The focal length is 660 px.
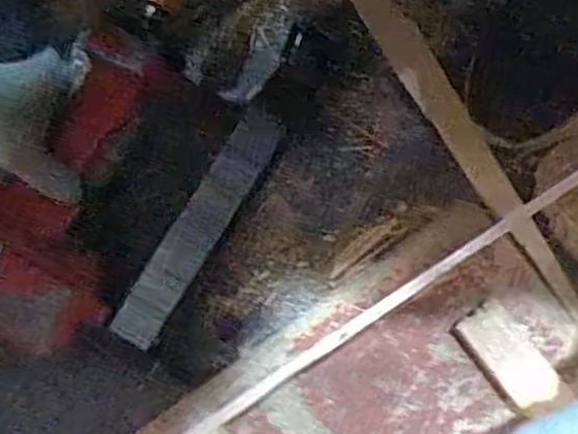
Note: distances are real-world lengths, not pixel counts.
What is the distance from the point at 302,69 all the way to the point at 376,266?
0.170 metres

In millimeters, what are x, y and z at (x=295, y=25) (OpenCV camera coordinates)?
(5, -158, 540)

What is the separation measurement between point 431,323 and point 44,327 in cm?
27.6

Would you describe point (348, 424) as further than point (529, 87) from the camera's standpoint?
No

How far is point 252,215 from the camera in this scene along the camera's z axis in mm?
510

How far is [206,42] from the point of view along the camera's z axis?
547mm

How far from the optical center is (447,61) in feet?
1.735

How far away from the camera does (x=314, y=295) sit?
49.7 cm

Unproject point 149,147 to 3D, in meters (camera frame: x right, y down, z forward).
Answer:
(-0.108, -0.054, 0.516)

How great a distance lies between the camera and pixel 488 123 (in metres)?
0.514

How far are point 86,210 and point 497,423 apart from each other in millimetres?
330

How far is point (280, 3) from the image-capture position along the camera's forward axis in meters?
0.556

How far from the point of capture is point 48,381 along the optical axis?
1.577ft

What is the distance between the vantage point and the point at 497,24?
52.4cm

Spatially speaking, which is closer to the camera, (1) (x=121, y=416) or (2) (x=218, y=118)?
(1) (x=121, y=416)

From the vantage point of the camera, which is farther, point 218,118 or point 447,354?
point 218,118

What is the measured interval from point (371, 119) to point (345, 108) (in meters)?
0.022

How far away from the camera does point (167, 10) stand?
521 millimetres

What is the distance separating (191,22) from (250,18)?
5.3 centimetres

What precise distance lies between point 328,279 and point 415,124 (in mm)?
143

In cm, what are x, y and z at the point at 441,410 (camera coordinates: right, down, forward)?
(10.7, 13.6, 46.4)
